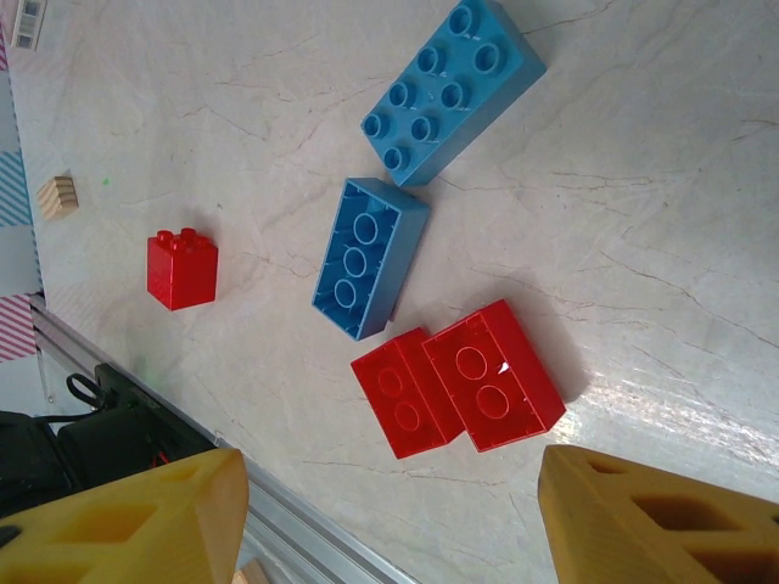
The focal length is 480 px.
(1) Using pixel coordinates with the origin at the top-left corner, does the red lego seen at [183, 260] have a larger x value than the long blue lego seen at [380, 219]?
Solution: no
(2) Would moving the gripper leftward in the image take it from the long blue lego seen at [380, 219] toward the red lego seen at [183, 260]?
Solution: yes
